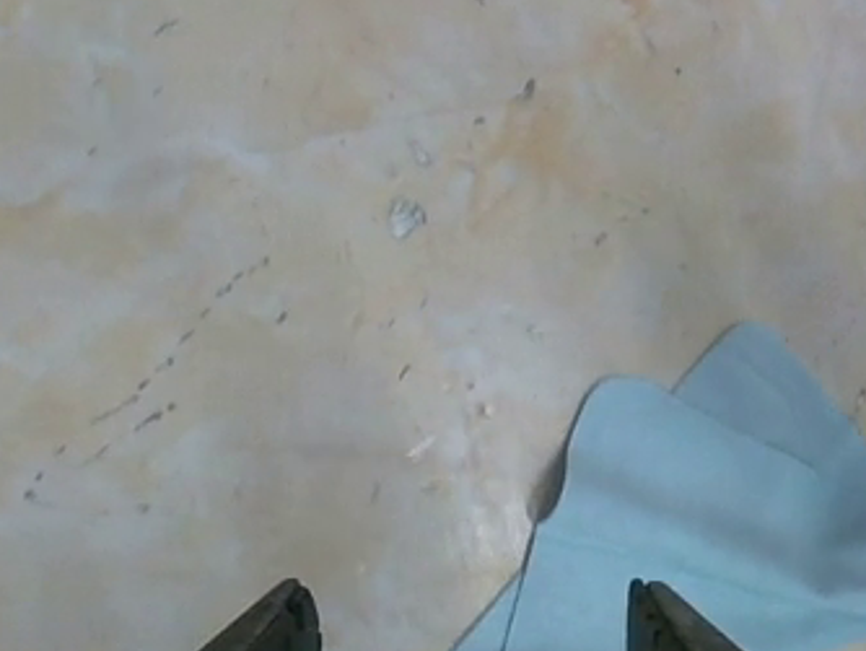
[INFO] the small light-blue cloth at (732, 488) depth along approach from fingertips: 7.9cm
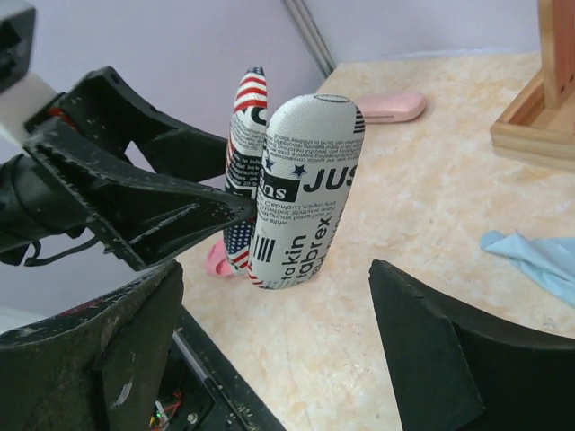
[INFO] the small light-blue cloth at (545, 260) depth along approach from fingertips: 12.1cm
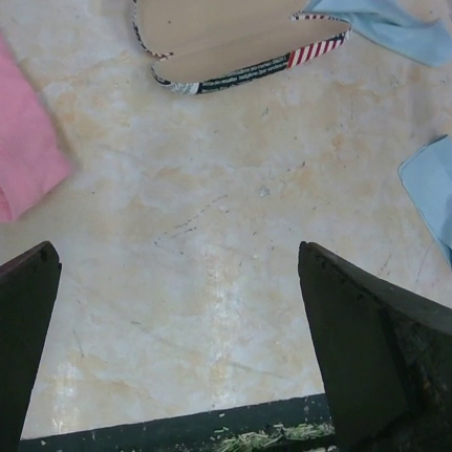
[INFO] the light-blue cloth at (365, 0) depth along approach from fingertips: 27.2cm
